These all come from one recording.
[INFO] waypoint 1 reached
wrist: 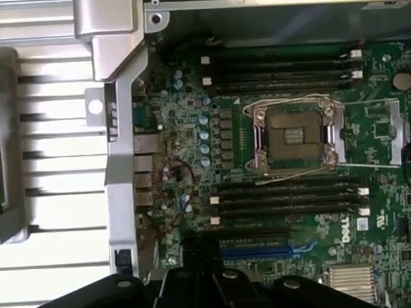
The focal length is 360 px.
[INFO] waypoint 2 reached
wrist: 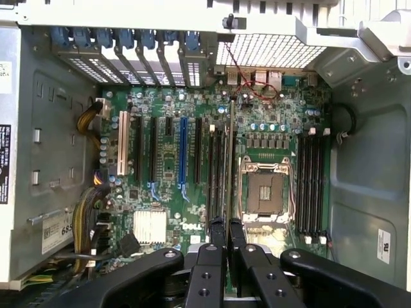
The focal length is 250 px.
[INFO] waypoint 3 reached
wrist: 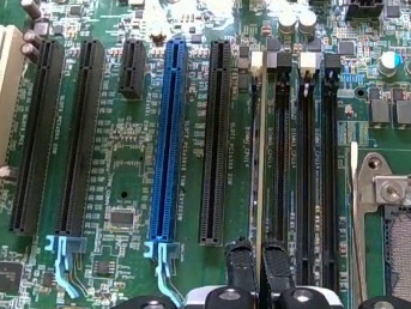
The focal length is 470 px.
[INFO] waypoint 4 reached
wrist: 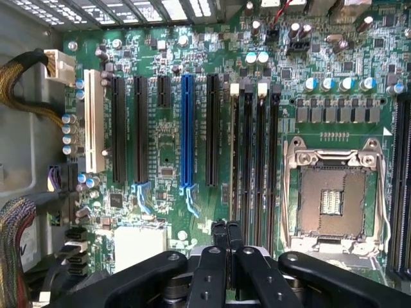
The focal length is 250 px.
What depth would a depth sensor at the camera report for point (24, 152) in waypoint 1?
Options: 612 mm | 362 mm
362 mm
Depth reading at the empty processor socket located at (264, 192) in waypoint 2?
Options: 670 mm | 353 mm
353 mm
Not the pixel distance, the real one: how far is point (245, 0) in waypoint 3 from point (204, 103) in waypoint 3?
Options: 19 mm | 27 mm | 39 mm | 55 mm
55 mm
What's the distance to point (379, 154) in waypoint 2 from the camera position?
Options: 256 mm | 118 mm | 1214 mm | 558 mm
256 mm
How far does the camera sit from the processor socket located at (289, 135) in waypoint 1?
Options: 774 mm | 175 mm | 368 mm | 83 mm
368 mm
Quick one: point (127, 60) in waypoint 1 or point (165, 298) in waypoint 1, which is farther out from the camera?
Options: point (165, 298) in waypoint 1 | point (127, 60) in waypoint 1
point (127, 60) in waypoint 1
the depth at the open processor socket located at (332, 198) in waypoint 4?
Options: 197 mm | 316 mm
197 mm
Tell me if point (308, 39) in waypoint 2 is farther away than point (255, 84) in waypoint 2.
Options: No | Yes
No
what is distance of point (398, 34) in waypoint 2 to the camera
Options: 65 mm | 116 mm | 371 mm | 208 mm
208 mm
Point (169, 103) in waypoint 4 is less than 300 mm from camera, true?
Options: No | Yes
Yes
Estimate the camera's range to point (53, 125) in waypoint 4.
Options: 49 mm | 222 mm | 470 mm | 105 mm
222 mm
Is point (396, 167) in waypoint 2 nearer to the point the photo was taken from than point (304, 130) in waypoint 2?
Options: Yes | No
Yes
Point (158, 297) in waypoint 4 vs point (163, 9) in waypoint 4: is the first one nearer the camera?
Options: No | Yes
Yes
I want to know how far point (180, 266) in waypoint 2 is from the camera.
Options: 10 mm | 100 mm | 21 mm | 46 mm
100 mm
